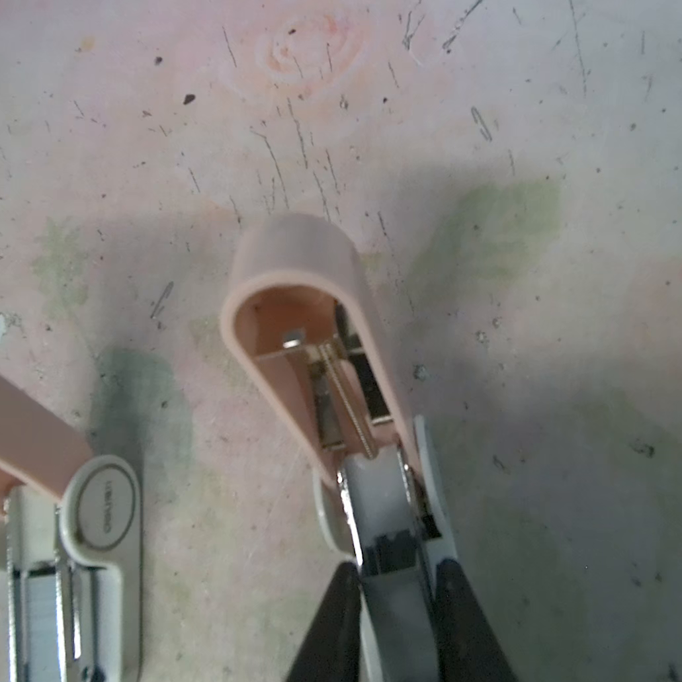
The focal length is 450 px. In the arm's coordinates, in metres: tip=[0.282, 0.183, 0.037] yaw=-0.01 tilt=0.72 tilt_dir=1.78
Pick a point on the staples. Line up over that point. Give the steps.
Staples: pixel (399, 643)
Going straight down, the gripper lands at: (387, 585)
Gap right in the picture ≈ 0.004 m
Gap up in the picture ≈ -0.007 m
Picture right, in the arm's axes = (cos(yaw), sin(yaw)) = (cos(-0.01), sin(-0.01)) = (1.000, -0.010)
Picture up, in the arm's axes = (-sin(yaw), cos(yaw)) = (0.010, 1.000)
Move = gap right · picture right + gap up · picture up = 0.004 · (1.000, -0.010) + (-0.007) · (0.010, 1.000) = (0.004, -0.007) m
Goal = tip + move = (0.282, 0.183) + (0.004, -0.007) = (0.286, 0.176) m
Length of the move = √(0.004² + (-0.007)²) = 0.008 m
Already lined up (within 0.02 m)? 0.008 < 0.02, so yes
